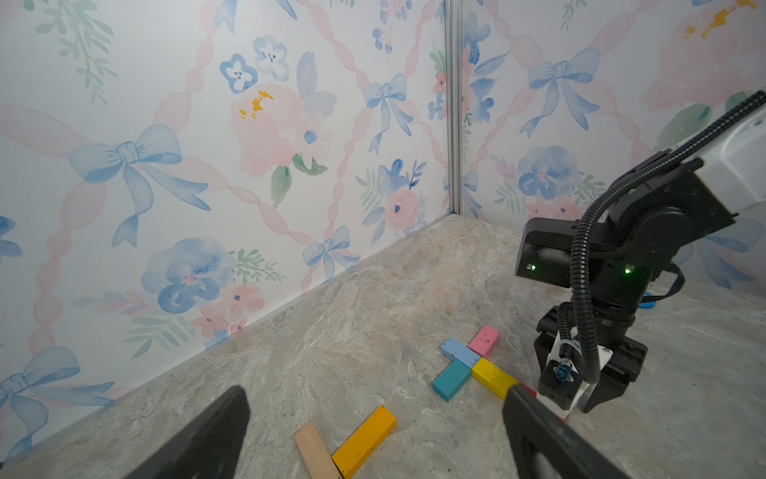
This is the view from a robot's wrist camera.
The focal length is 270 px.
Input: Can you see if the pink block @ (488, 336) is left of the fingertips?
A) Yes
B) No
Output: B)
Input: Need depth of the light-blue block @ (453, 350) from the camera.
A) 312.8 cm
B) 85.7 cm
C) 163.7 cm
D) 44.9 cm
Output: D)
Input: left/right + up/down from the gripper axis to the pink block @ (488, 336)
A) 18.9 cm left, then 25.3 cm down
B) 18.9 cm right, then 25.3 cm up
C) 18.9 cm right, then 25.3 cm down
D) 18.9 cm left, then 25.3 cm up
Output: C)
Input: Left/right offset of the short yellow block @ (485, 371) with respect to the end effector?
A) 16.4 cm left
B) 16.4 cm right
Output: B)
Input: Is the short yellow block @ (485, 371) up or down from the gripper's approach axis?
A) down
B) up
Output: A)
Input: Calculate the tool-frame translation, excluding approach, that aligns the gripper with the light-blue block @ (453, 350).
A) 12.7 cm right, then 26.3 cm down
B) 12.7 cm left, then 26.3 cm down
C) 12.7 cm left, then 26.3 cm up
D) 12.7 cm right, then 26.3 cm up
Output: A)
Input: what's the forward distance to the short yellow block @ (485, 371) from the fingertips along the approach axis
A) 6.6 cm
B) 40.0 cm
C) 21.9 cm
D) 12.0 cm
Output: C)
